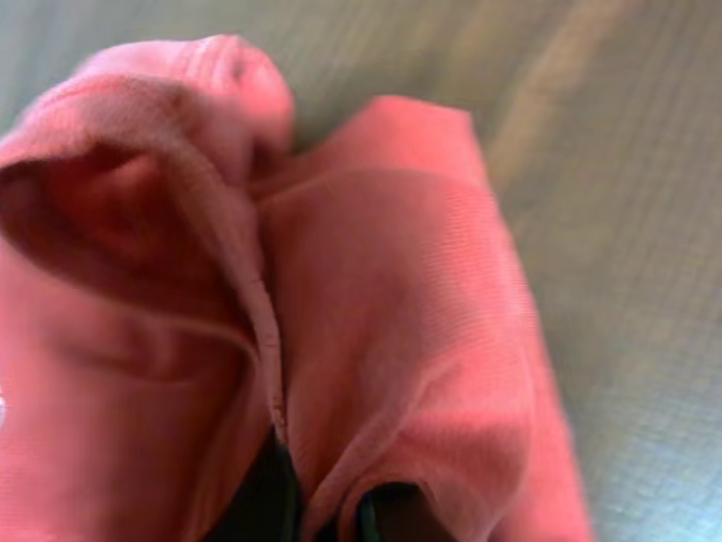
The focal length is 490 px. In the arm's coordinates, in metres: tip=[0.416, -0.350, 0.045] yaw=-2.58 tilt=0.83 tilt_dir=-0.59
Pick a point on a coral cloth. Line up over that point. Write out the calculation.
Coral cloth: at (160, 360)
Where the gripper would land: (396, 435)
Gap right in the image ≈ -0.063 m
Gap up in the image ≈ 0.021 m
Image right, in the arm's axes = (cos(yaw), sin(yaw)) = (cos(-2.58), sin(-2.58)) = (-0.846, -0.533)
Image up, in the arm's axes = (-sin(yaw), cos(yaw)) = (0.533, -0.846)
Move = gap right * image right + gap up * image up = -0.063 * (-0.846, -0.533) + 0.021 * (0.533, -0.846) = (0.064, 0.016) m
Goal = tip + move = (0.416, -0.350) + (0.064, 0.016) = (0.480, -0.334) m
Length of the move = sqrt(0.064^2 + 0.016^2) = 0.066 m
Lined up to begin with (within 0.02 m)? 0.066 >= 0.02, so no
